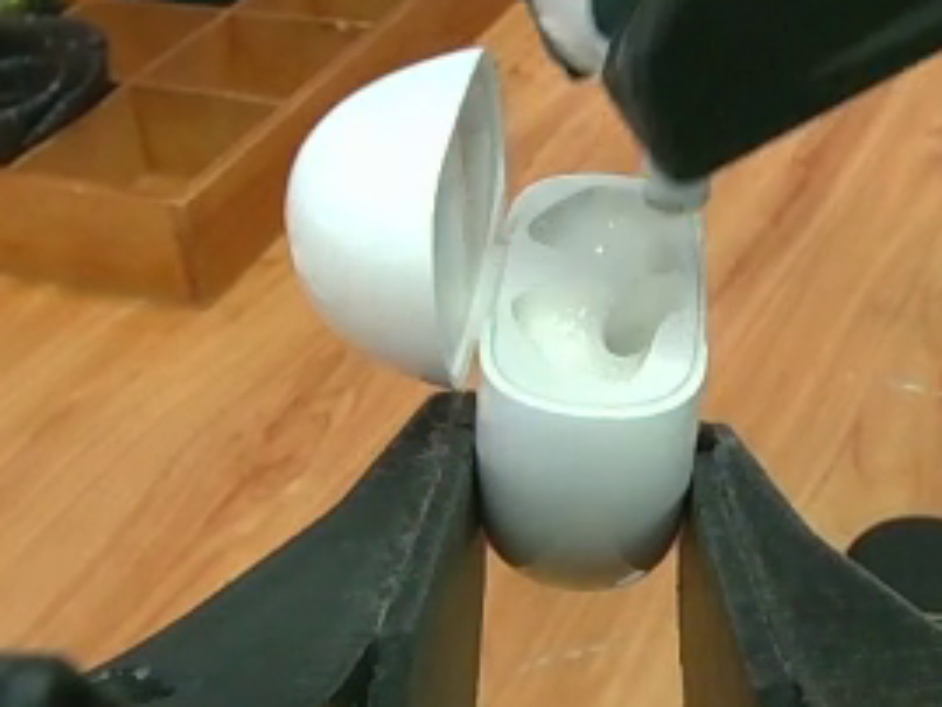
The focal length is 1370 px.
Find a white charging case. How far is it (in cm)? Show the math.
Location: (572, 288)
Opposite edges: (375, 83), (681, 497)
Span in the image = sqrt((681 - 375)^2 + (497 - 83)^2) = 515 px
True span ≈ 4.8 cm
Distance from the camera = focal length * true span / span in the image = 1370 * 4.8 / 515 = 12.8 cm
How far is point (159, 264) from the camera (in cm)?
53.7
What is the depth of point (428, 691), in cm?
9.6
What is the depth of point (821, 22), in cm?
10.2
